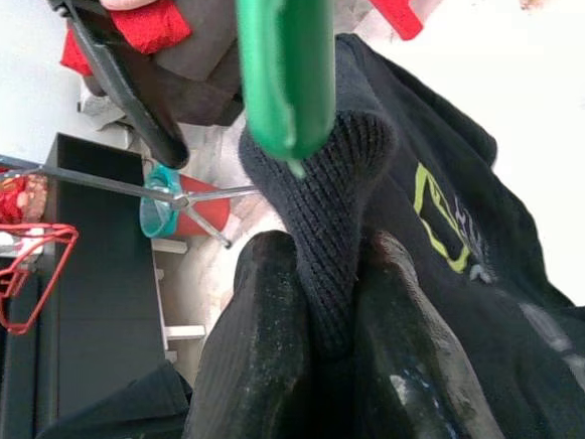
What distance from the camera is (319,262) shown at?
64 mm

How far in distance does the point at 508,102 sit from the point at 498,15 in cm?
20.7

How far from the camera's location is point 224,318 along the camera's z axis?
0.069 metres

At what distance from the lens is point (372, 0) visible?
3.214ft

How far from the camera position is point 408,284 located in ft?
0.221

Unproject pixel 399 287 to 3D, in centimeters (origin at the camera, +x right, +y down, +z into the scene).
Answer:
(1.7, 1.1, 6.6)

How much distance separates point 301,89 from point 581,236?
838 mm

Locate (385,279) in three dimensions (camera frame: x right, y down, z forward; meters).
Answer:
(0.015, 0.010, 0.068)

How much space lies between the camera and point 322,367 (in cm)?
6.6

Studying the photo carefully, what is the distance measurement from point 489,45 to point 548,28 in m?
0.112

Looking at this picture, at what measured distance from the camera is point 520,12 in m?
0.857

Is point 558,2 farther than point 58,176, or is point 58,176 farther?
point 58,176

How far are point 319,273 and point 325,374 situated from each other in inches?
0.66

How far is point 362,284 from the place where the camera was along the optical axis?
6.9 cm

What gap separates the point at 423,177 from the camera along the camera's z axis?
0.700 feet

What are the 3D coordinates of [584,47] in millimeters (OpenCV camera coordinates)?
(549, -323, 763)

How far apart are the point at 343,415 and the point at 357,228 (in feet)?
0.100

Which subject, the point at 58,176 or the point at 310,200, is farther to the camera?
the point at 58,176

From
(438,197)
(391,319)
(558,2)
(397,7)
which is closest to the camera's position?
(391,319)

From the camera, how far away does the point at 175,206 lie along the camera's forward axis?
3.995ft

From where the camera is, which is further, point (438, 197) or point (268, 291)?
point (438, 197)

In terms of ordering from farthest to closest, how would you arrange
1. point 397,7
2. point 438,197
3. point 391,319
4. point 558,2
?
point 397,7 → point 558,2 → point 438,197 → point 391,319
